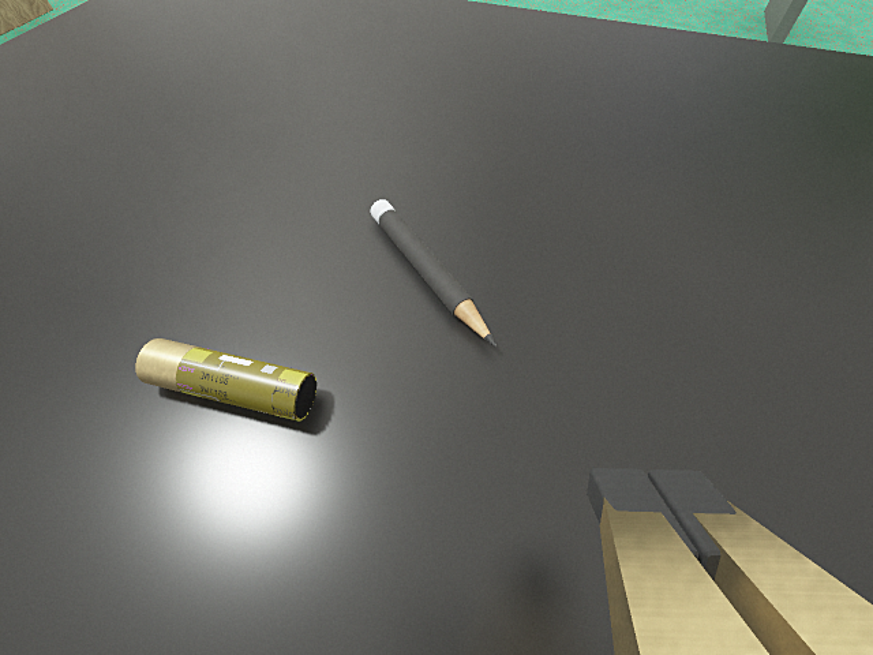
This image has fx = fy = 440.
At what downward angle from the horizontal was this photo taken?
55 degrees

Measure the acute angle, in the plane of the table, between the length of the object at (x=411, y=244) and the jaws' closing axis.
56 degrees

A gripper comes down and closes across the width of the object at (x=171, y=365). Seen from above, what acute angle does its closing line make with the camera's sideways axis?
75 degrees

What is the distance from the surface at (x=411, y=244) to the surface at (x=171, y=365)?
0.110 m

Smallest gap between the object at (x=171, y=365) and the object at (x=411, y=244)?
0.063 m

